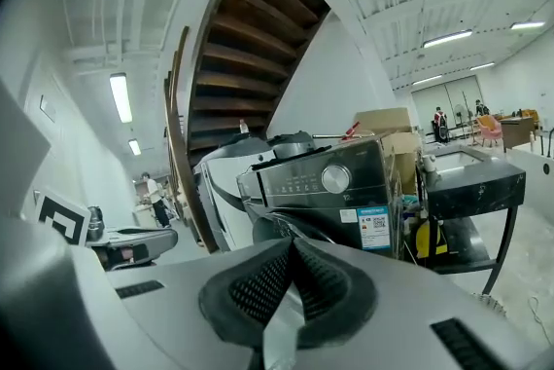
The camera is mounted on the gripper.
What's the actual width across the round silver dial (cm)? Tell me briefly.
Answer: Close to 7.0 cm.
